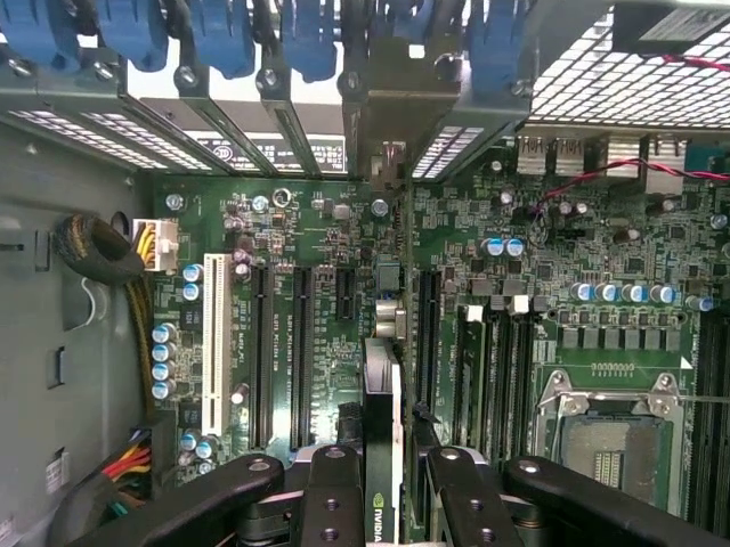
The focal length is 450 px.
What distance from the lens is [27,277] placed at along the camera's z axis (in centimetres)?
14.7

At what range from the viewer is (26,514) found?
150 millimetres

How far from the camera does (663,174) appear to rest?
0.630 feet

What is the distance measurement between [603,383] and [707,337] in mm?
58

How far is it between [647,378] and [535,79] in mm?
183

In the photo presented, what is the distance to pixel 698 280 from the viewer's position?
22.4cm

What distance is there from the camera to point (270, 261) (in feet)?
0.722

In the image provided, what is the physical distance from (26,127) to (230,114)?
6.6 centimetres

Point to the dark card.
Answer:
(379, 398)

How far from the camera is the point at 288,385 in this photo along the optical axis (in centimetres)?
22.2

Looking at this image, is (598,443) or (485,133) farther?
(598,443)

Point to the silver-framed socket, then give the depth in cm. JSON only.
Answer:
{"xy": [610, 445], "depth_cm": 22.6}

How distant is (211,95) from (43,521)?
0.159 meters

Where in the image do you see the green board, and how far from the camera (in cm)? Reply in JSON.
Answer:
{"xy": [298, 227], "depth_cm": 22.0}

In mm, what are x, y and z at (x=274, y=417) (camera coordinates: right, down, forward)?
(-44, 69, 222)

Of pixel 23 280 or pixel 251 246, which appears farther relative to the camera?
pixel 251 246

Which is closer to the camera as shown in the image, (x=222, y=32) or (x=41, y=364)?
(x=222, y=32)

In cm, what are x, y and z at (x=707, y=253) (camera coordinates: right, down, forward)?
(17.4, -1.3, 22.4)

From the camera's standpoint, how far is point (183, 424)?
0.219m

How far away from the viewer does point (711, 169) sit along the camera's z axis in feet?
0.719
